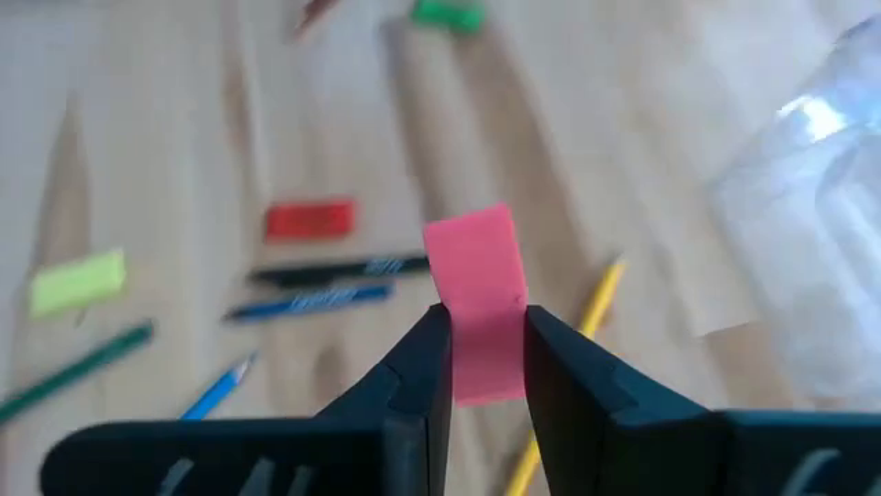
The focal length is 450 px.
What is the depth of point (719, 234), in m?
0.27
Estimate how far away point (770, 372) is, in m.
0.24
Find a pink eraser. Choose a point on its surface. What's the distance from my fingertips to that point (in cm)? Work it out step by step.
Where the fingertips would meet: at (491, 326), depth ≈ 10.9 cm
Pink eraser: at (474, 298), depth ≈ 9.6 cm
Ahead = object depth − fingertip depth = 9.6 − 10.9 = -1.3 cm
Right of the fingertips ≈ -0.5 cm
Down from the fingertips ≈ -0.8 cm
Straight-line distance = √(ahead² + right² + down²) = √((-1.3)² + (-0.5)² + (-0.8)²) = 1.6 cm
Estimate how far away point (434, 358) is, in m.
0.08
